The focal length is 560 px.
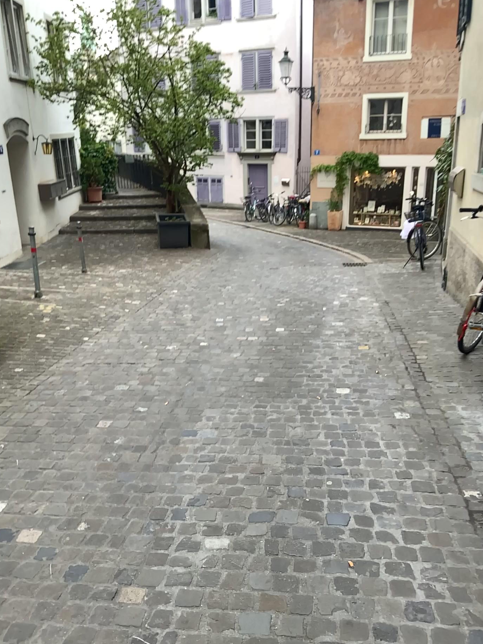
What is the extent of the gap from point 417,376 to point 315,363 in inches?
31.6

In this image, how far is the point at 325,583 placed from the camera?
2.05 metres

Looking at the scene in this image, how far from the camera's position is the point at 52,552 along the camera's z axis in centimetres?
228

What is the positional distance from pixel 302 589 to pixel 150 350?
3133 millimetres

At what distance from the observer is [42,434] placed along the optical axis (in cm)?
335

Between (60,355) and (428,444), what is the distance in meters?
3.11

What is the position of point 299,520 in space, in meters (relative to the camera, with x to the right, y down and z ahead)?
(0.25, 0.86, 2.42)

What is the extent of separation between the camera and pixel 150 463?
296cm

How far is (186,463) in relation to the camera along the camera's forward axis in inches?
116

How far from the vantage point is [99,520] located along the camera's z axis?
248 cm

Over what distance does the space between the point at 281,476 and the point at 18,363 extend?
2724 millimetres

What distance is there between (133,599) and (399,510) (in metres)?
1.19

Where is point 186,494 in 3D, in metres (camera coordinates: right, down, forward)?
(-0.26, 0.82, 2.66)

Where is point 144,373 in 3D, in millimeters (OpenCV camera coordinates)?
(-746, 401, 4298)

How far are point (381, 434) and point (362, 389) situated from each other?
2.27 ft

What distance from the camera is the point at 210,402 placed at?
3699mm

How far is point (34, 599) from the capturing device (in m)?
2.02

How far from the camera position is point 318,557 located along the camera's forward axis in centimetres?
219

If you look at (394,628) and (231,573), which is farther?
(231,573)
